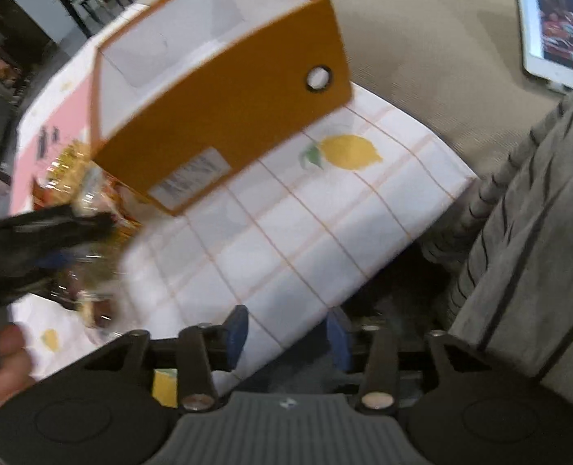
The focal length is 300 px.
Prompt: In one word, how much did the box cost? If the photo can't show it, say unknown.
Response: Unknown

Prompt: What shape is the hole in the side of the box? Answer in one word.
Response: Round

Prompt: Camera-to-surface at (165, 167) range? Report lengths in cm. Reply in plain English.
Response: The surface at (165, 167) lies at roughly 23.1 cm from the camera.

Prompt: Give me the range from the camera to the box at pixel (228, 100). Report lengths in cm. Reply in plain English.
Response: The depth of the box at pixel (228, 100) is 21.2 cm.

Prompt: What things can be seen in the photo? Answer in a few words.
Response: Box, shiny packets, lemon-print tablecloth, grey fabric, black gripper

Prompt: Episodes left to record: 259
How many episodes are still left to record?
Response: There are 259 episodes left to record.

